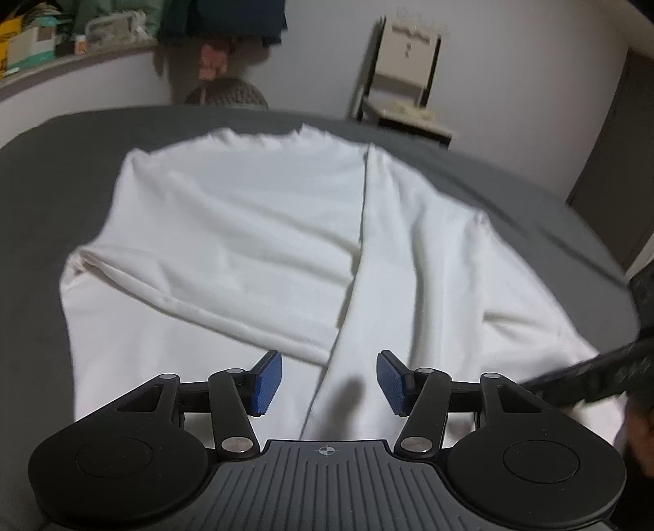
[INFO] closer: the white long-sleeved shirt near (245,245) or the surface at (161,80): The white long-sleeved shirt near (245,245)
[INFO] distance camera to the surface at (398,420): 0.17 metres
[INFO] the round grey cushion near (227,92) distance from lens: 1.35 metres
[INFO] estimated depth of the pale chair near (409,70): 1.36 metres
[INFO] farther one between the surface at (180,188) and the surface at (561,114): The surface at (561,114)
